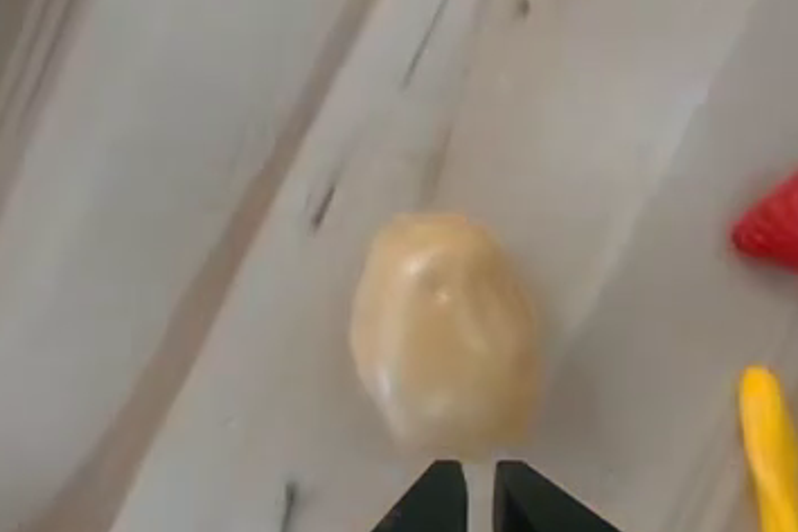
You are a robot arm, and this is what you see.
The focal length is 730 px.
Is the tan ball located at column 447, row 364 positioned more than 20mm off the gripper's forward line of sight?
Nope
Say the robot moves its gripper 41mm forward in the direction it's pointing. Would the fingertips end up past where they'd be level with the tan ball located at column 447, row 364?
Nope
